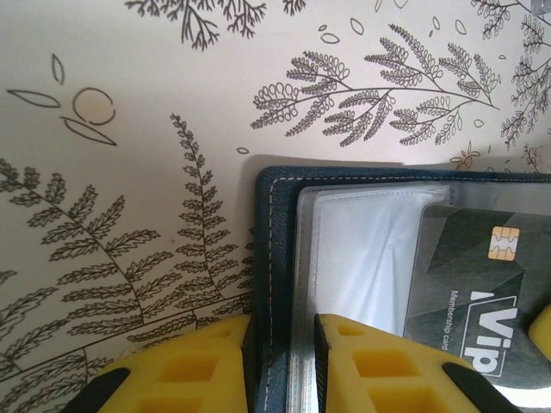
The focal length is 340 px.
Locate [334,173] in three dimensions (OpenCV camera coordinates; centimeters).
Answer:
(1.6, -1.0, 9.6)

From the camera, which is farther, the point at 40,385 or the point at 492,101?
the point at 492,101

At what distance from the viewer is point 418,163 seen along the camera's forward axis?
0.389 ft

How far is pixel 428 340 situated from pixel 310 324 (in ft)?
0.176

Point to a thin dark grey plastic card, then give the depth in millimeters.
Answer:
[478, 275], 115 millimeters

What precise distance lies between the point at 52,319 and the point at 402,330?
0.108m

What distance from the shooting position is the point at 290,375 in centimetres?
9.7

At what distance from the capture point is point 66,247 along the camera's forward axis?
6.9 cm

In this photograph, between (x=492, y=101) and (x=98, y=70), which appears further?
(x=492, y=101)

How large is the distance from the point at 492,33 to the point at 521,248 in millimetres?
80

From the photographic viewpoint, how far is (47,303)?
2.73 inches

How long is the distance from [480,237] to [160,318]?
4.12 inches

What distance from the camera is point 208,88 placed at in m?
0.077

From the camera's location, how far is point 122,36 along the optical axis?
67mm

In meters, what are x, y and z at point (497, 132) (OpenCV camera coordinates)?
(0.092, -0.031, 0.139)

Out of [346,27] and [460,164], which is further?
[460,164]

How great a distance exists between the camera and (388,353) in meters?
0.069

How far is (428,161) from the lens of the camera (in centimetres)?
12.1
